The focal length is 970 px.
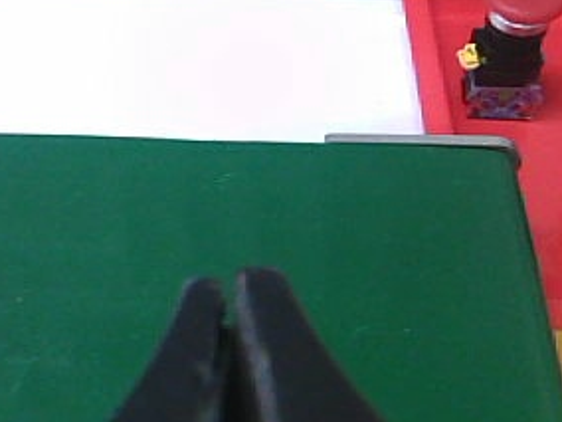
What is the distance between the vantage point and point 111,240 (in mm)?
365

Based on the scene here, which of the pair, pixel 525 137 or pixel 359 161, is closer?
pixel 359 161

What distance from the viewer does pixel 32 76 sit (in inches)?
19.81

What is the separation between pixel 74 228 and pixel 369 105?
193 millimetres

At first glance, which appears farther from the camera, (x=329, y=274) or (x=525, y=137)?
(x=525, y=137)

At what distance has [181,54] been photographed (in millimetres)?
518

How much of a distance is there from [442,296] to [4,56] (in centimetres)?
28.1

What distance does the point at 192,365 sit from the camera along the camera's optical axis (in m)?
0.092

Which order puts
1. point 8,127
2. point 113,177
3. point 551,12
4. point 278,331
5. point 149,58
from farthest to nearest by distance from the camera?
point 149,58 → point 8,127 → point 551,12 → point 113,177 → point 278,331

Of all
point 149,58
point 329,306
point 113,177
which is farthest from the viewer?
point 149,58

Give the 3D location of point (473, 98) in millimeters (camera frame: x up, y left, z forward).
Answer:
(56, -96, 482)

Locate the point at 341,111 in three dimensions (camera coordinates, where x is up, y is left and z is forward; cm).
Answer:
(5.1, -3.1, 49.8)

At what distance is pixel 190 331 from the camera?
99 millimetres

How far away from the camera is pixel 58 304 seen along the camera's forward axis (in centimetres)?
34.9

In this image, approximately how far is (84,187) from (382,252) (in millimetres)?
118

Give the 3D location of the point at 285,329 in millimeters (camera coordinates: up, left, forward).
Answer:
(-12, 0, 99)

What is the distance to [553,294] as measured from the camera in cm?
43.6

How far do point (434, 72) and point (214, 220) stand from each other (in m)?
0.165

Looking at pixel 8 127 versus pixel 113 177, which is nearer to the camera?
pixel 113 177

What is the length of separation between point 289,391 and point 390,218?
11.43 inches

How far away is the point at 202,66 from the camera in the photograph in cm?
51.3

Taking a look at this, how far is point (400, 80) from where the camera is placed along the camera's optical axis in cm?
51.4

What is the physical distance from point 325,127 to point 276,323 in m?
0.395
